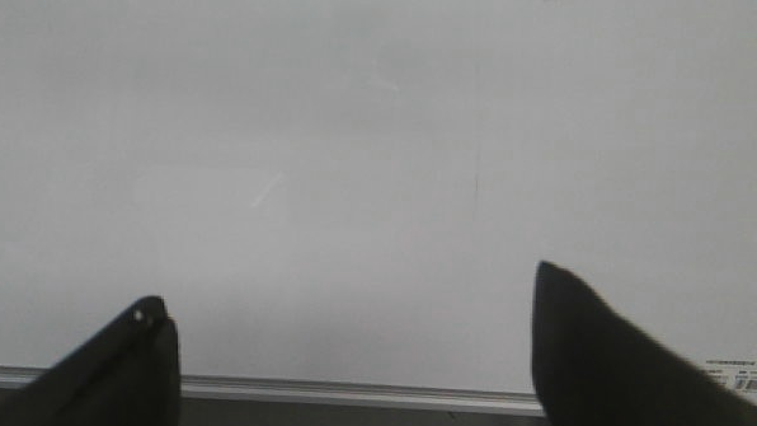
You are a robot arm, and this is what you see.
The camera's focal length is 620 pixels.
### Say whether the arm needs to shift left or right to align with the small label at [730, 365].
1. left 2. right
2. right

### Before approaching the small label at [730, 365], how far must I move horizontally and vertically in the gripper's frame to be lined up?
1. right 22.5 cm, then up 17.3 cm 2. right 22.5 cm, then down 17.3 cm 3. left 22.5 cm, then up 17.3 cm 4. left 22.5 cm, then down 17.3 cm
2. right 22.5 cm, then down 17.3 cm

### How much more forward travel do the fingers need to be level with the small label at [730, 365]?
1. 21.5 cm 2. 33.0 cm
1. 21.5 cm

